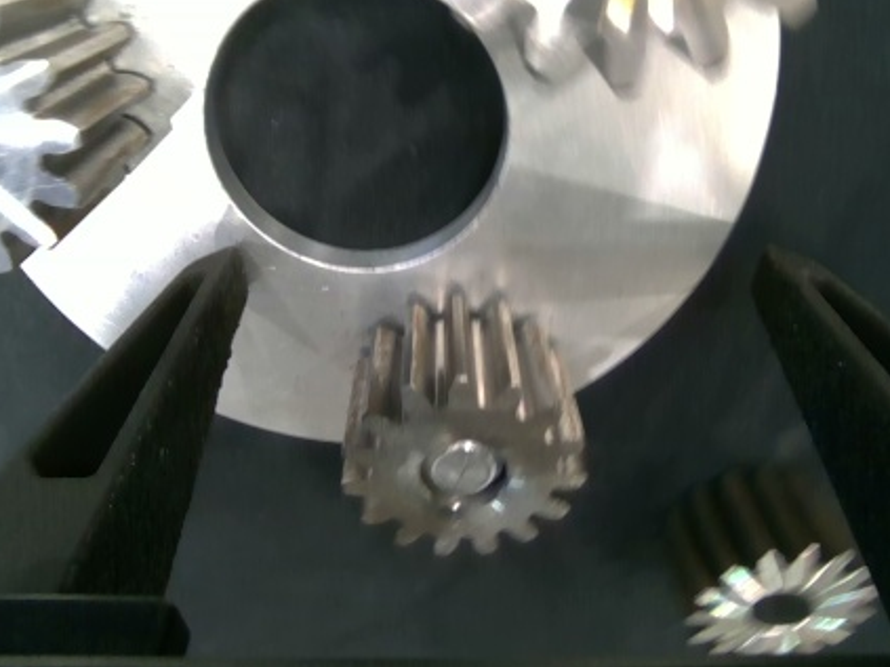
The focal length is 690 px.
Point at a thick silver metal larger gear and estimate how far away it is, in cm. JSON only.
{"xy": [461, 447], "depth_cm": 11.2}
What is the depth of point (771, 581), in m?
0.146
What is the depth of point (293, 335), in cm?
13.1
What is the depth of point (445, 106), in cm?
11.3
